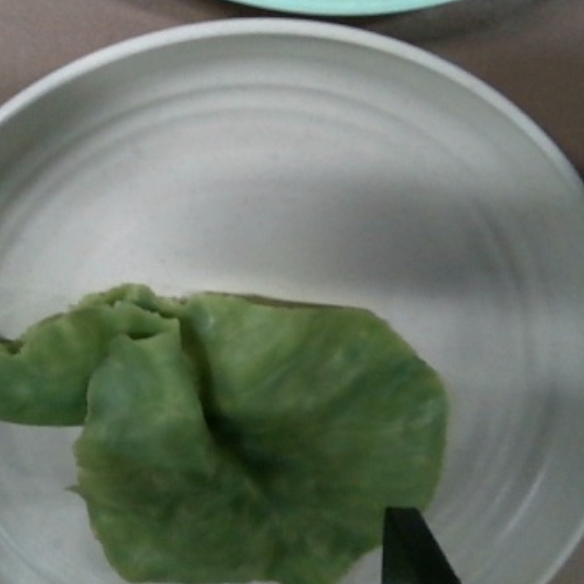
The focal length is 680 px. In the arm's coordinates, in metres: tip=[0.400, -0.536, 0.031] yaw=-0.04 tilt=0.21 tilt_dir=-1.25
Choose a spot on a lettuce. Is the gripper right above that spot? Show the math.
Lettuce: pixel (240, 444)
Where the gripper would land: (183, 492)
Offset right in the image ≈ 0.016 m
Offset up in the image ≈ 0.013 m
Image right, in the arm's axes = (cos(yaw), sin(yaw)) = (cos(-0.04), sin(-0.04)) = (0.999, -0.040)
Image up, in the arm's axes = (-sin(yaw), cos(yaw)) = (0.040, 0.999)
Move = offset right × image right + offset up × image up = 0.016 × (0.999, -0.040) + 0.013 × (0.040, 0.999) = (0.017, 0.012) m
Target = tip + move = (0.400, -0.536) + (0.017, 0.012) = (0.417, -0.524) m
Length of the move = √(0.017² + 0.012²) = 0.021 m
Lined up (within 0.02 m)? 0.021 ≥ 0.02, so no
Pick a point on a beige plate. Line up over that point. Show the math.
Beige plate: pixel (240, 119)
Where the gripper would land: (183, 492)
Offset right in the image ≈ 0.017 m
Offset up in the image ≈ 0.098 m
Image right, in the arm's axes = (cos(yaw), sin(yaw)) = (cos(-0.04), sin(-0.04)) = (0.999, -0.040)
Image up, in the arm's axes = (-sin(yaw), cos(yaw)) = (0.040, 0.999)
Move = offset right × image right + offset up × image up = 0.017 × (0.999, -0.040) + 0.098 × (0.040, 0.999) = (0.021, 0.097) m
Target = tip + move = (0.400, -0.536) + (0.021, 0.097) = (0.421, -0.439) m
Length of the move = √(0.021² + 0.097²) = 0.099 m
Lined up to begin with (within 0.02 m)? 0.099 ≥ 0.02, so no
